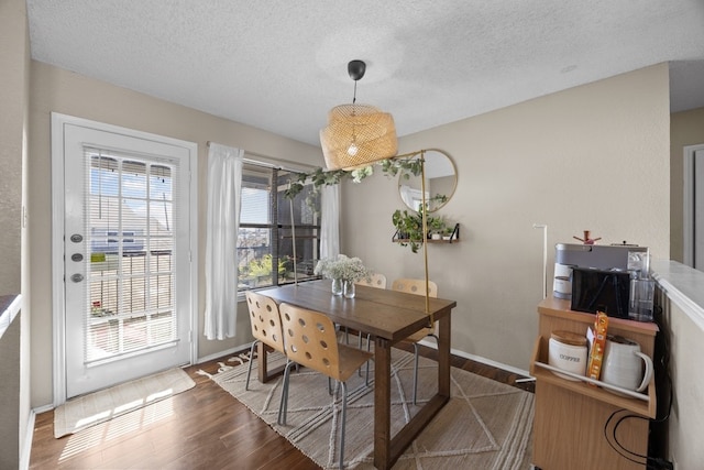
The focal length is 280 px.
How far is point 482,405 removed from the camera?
2.04 m

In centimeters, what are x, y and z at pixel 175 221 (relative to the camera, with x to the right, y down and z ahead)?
(-162, -12, 258)

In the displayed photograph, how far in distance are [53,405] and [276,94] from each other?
2.84m

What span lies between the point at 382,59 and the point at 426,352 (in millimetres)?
2691

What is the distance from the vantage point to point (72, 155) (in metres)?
2.06

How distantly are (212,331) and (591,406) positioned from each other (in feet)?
9.20

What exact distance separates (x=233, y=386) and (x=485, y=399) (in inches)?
77.7

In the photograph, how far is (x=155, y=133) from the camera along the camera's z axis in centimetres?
244

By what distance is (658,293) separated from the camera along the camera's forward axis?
1403mm

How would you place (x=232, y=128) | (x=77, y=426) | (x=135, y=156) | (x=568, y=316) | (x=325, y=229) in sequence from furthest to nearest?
1. (x=325, y=229)
2. (x=232, y=128)
3. (x=135, y=156)
4. (x=77, y=426)
5. (x=568, y=316)

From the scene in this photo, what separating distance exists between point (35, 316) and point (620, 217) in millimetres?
4221

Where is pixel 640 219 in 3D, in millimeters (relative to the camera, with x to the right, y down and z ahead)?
(2057, -110, 2002)

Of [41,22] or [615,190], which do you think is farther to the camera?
[615,190]

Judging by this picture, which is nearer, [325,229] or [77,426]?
[77,426]

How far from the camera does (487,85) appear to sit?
7.32ft

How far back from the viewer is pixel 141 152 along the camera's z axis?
93.4 inches

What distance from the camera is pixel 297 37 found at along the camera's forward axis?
5.53 ft

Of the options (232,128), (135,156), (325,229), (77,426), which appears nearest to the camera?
(77,426)

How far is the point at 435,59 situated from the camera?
1.91 meters

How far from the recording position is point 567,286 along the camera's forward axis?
1592mm

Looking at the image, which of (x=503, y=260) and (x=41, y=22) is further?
(x=503, y=260)

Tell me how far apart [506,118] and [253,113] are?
241 cm

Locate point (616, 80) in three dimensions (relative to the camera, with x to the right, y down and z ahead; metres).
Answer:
(1.96, -1.14, 2.08)
